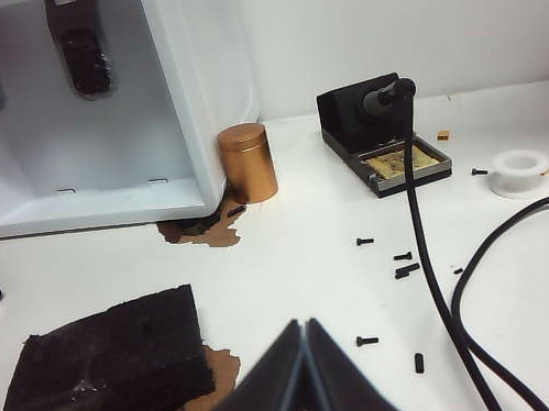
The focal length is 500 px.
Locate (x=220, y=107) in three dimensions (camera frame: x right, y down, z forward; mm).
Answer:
(-52, -95, 482)

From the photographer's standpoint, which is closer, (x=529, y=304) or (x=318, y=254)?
(x=529, y=304)

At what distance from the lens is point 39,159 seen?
0.507 meters

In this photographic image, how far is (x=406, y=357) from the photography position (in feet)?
0.931

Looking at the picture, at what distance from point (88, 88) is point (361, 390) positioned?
1.287 ft

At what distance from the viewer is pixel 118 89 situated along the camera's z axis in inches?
17.11

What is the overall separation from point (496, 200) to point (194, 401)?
0.275 m

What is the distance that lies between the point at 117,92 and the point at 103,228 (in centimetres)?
13.1

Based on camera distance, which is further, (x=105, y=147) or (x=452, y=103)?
(x=452, y=103)

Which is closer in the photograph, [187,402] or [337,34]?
[187,402]

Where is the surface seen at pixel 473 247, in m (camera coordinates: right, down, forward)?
(0.142, 0.030, 0.352)

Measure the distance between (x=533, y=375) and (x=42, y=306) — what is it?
0.349 m

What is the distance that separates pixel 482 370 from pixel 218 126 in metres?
0.310

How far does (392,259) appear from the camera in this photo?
35.7 cm

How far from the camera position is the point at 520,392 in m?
0.243

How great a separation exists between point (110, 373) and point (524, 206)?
31.5cm

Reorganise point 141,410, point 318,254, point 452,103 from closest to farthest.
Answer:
1. point 141,410
2. point 318,254
3. point 452,103

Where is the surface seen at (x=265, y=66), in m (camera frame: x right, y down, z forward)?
(-0.011, -0.175, 0.629)

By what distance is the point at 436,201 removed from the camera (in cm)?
41.2

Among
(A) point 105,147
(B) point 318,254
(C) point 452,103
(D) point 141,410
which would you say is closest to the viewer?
(D) point 141,410

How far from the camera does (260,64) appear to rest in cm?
62.8

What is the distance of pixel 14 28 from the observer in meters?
0.421

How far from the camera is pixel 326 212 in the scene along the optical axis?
1.402ft
